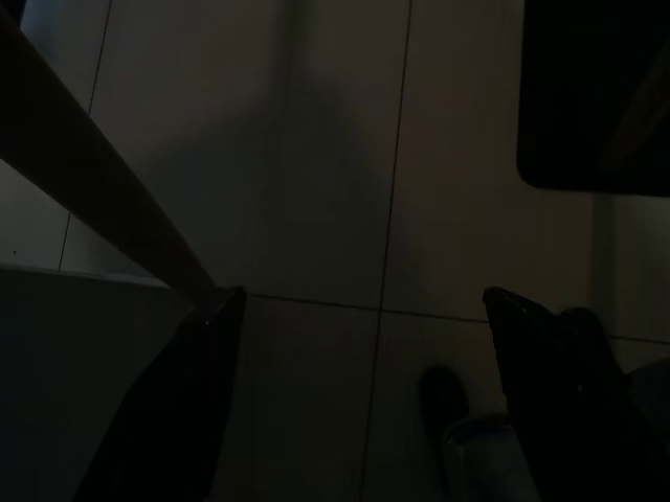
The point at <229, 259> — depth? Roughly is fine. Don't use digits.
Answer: sixty-nine centimetres
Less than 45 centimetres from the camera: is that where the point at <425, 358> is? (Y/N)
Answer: N
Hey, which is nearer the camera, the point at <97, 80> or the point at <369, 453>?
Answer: the point at <369, 453>
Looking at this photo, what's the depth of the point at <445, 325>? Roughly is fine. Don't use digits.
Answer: sixty-five centimetres
